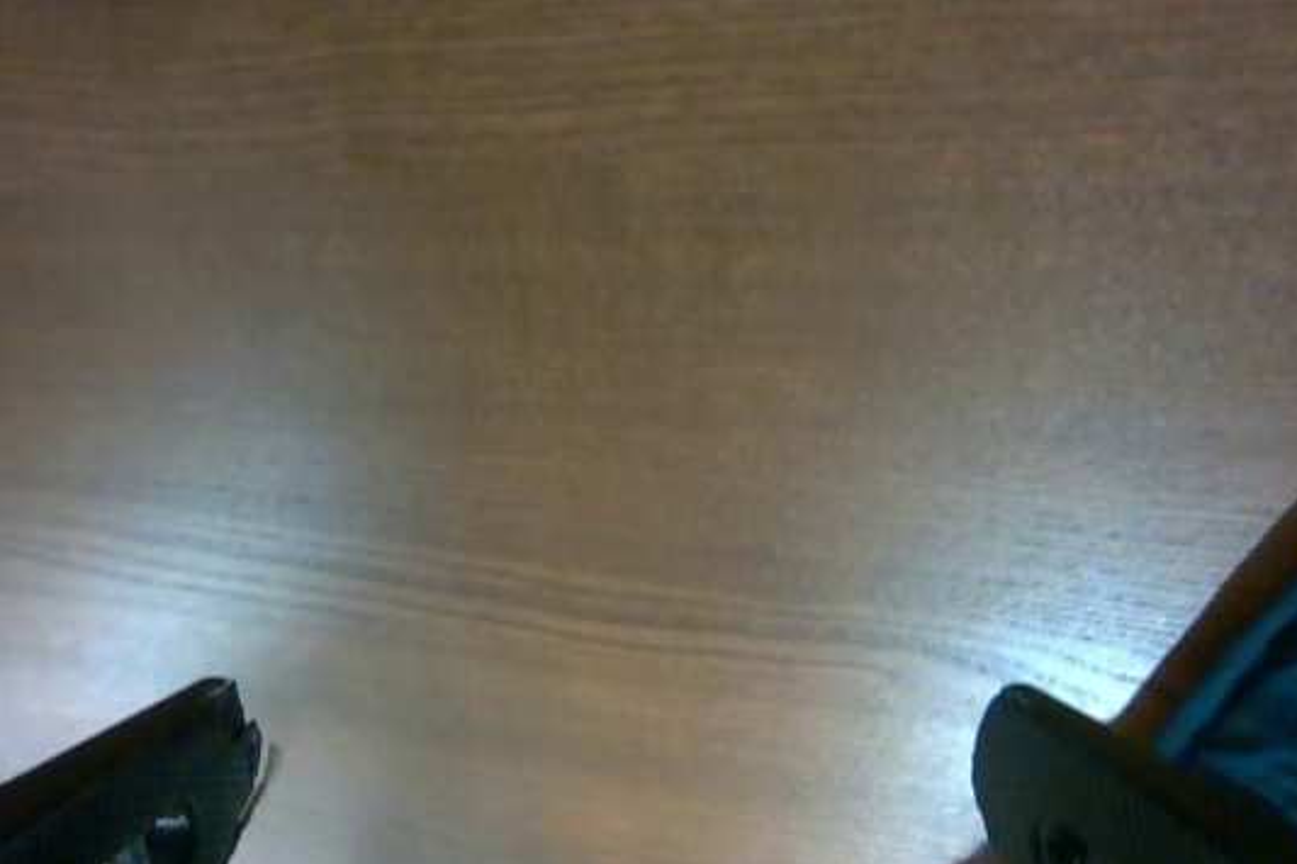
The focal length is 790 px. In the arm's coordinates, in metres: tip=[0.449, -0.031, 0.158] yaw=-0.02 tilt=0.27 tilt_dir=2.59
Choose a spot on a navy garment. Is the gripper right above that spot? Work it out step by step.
Navy garment: pixel (1283, 728)
Spot straight below the gripper: (741, 396)
Offset right in the image ≈ 0.157 m
Offset up in the image ≈ -0.082 m
Image right, in the arm's axes = (cos(yaw), sin(yaw)) = (cos(-0.02), sin(-0.02)) = (1.000, -0.020)
Image up, in the arm's axes = (-sin(yaw), cos(yaw)) = (0.020, 1.000)
Move = offset right × image right + offset up × image up = 0.157 × (1.000, -0.020) + (-0.082) × (0.020, 1.000) = (0.155, -0.085) m
New position = tip + move = (0.449, -0.031) + (0.155, -0.085) = (0.604, -0.116) m
Length of the move = √(0.155² + (-0.085)²) = 0.177 m
Lined up (within 0.02 m)? 0.177 ≥ 0.02, so no
